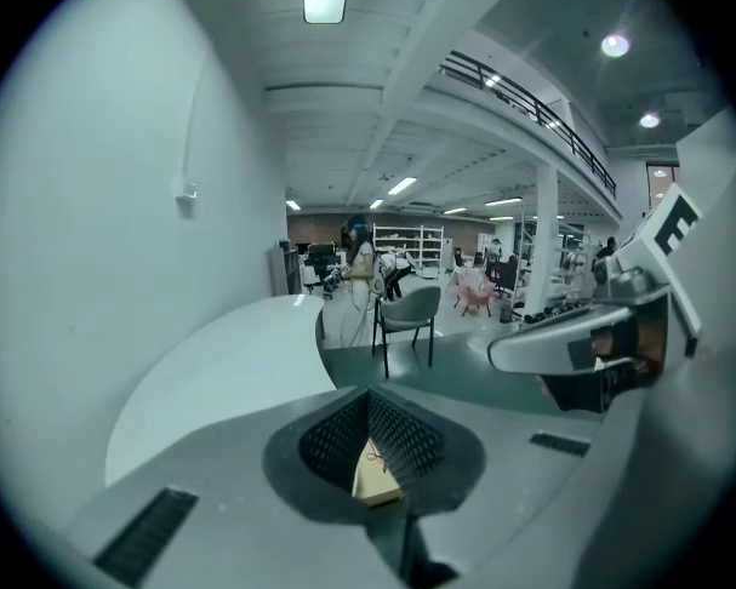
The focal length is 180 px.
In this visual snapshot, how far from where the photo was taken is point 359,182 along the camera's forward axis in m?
3.67

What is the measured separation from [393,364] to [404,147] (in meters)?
3.12

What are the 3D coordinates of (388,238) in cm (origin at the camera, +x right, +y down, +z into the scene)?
(53.6, -146.7, 465.5)

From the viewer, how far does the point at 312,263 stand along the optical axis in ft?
12.68

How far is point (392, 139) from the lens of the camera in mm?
2247

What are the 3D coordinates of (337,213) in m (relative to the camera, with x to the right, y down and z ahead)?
(-0.810, -2.175, 4.684)

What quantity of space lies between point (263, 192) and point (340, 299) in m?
2.93

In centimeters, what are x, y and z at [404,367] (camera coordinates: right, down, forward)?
(33.2, 66.9, 159.3)

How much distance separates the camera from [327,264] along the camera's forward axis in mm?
4225

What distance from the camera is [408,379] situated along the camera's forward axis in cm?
144.4

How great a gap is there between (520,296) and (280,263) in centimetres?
452.5

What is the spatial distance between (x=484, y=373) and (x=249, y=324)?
184.0 centimetres

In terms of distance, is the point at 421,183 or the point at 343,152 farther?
the point at 421,183

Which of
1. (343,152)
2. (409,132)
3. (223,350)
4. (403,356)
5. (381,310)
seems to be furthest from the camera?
(343,152)

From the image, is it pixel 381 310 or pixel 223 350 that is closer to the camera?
pixel 223 350

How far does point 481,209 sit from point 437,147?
9.174ft

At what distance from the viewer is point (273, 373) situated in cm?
44.8

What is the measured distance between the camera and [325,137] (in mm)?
2087

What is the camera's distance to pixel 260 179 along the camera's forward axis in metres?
1.31

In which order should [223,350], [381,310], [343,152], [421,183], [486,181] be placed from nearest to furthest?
[223,350] < [381,310] < [343,152] < [486,181] < [421,183]

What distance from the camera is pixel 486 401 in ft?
3.77

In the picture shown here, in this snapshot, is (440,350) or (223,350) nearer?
(223,350)

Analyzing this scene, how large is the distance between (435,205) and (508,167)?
2096 mm
